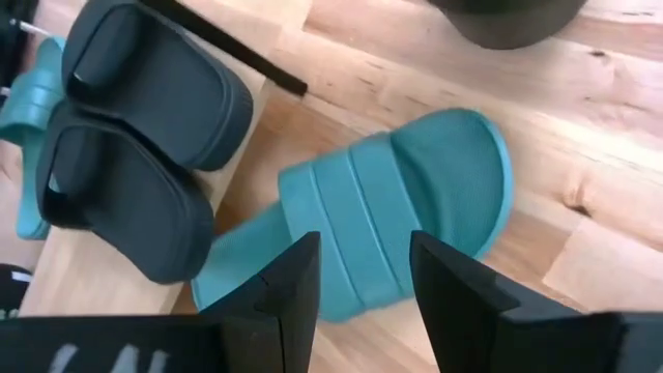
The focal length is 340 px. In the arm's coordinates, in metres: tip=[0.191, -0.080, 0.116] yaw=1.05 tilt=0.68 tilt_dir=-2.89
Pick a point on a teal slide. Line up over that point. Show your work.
Teal slide: at (383, 222)
Going straight down, the gripper lands at: (450, 233)
Error right in the image: about -0.026 m
Error up in the image: about 0.007 m
Image right, in the arm's axes = (cos(yaw), sin(yaw)) = (cos(1.05), sin(1.05)) = (0.498, 0.867)
Image up, in the arm's axes = (-sin(yaw), cos(yaw)) = (-0.867, 0.498)
Move = error right * image right + error up * image up = -0.026 * (0.498, 0.867) + 0.007 * (-0.867, 0.498) = (-0.019, -0.019) m
New position = tip + move = (0.191, -0.080) + (-0.019, -0.019) = (0.172, -0.099) m
Distance to move = sqrt((-0.019)^2 + (-0.019)^2) = 0.027 m
Lined up before moving (within 0.02 m)? 0.027 >= 0.02, so no
